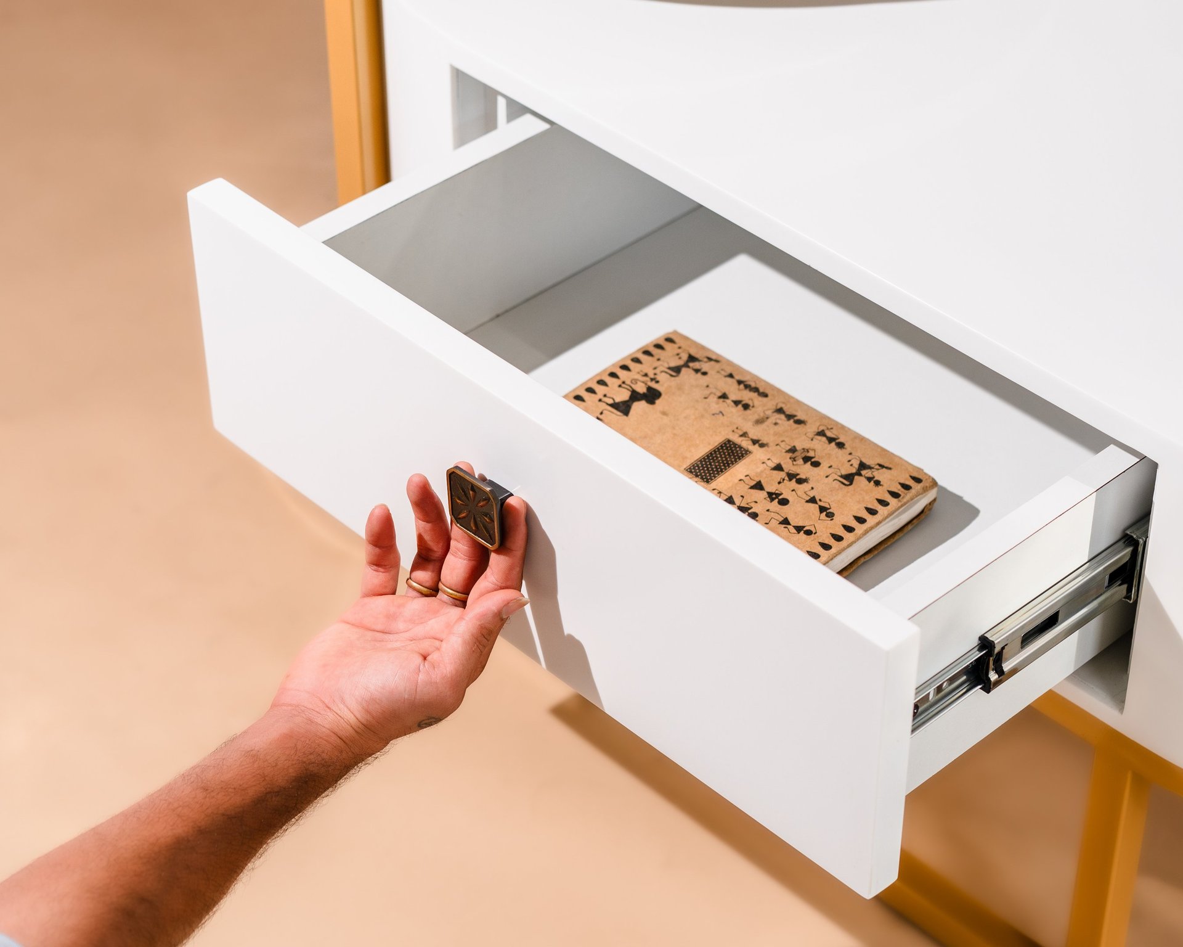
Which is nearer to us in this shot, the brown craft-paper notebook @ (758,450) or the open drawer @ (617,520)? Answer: The open drawer
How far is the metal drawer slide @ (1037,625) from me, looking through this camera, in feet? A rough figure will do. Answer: 4 feet
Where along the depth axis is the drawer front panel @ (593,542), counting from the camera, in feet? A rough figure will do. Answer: 4 feet
